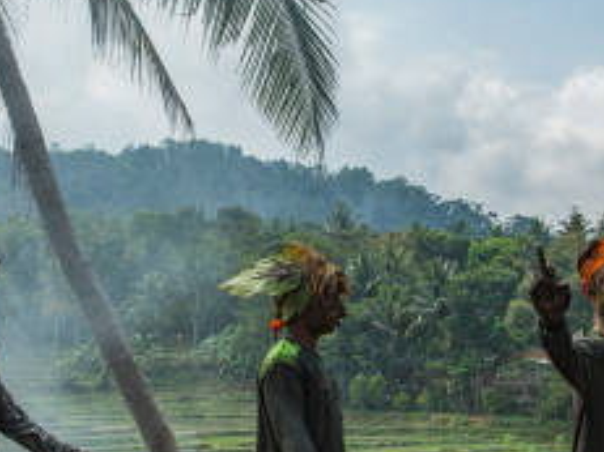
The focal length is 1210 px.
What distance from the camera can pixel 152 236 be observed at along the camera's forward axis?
87.3ft

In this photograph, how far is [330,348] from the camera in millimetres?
26151

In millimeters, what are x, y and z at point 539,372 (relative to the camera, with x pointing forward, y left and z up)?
(28703, -5567, -3454)

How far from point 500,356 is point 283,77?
59.2 ft

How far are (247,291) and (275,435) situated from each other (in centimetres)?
61

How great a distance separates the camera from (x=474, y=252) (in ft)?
89.6

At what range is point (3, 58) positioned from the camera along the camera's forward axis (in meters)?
10.3

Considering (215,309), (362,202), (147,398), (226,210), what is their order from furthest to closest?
(362,202) → (226,210) → (215,309) → (147,398)

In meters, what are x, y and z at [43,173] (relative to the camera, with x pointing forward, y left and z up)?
(10.12, 2.18, 0.44)

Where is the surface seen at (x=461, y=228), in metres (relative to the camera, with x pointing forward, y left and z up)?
(34.15, -4.41, -0.10)

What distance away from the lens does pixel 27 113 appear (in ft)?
33.9

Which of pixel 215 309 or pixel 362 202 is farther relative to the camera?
pixel 362 202

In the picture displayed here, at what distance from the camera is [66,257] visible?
9921mm

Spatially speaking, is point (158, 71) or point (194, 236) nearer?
point (158, 71)

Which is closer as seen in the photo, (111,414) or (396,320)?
(396,320)

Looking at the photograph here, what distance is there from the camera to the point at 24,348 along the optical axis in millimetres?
22782

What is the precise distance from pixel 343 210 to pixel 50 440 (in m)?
24.1

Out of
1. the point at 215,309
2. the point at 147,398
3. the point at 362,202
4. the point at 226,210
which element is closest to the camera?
the point at 147,398

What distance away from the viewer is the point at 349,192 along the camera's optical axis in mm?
66766

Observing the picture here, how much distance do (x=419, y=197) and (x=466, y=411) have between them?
133 ft

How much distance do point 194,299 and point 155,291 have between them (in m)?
1.06

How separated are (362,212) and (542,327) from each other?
2424 inches

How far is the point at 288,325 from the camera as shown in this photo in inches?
195
